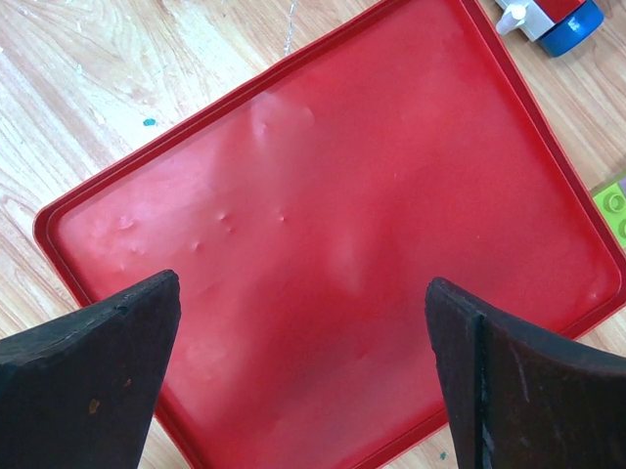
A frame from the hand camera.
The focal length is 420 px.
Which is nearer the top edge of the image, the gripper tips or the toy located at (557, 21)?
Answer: the toy located at (557, 21)
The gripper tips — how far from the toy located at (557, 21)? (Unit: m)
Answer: 0.170 m
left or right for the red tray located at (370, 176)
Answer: right
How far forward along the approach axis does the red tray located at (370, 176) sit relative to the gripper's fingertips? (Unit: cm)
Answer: 8.0 cm
